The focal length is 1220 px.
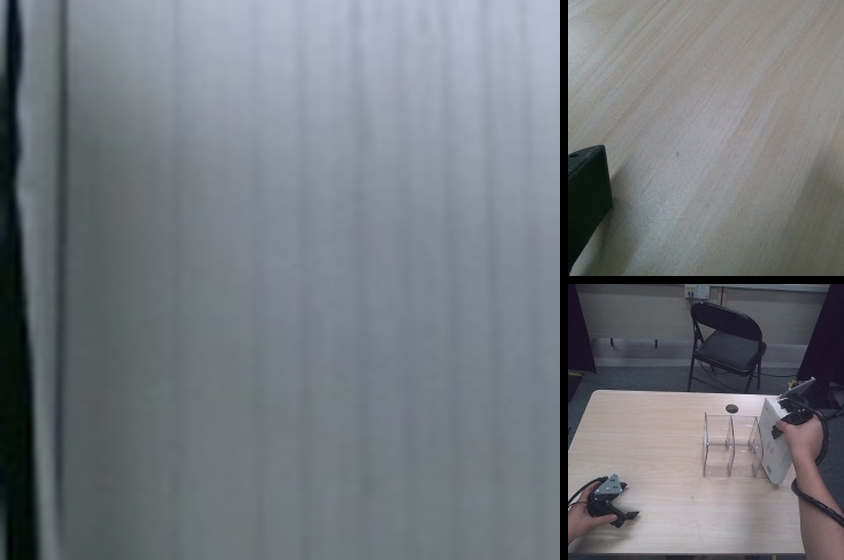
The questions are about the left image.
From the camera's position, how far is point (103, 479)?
0.220ft

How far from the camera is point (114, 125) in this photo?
0.068 m

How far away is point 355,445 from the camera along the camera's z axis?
6.7 centimetres

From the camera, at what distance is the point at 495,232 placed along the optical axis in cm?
6.7

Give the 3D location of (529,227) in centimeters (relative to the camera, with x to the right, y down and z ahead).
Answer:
(1.4, -0.3, 6.7)

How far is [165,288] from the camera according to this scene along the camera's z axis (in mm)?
67

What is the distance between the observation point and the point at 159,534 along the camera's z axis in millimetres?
67

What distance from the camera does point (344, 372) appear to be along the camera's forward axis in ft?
0.220

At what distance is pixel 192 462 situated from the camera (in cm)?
6.7

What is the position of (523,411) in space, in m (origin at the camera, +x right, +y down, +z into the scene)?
(0.013, 0.007, 0.067)

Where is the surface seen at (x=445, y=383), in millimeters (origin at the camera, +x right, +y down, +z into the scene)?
(9, 6, 67)

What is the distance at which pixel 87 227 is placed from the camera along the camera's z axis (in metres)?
0.067
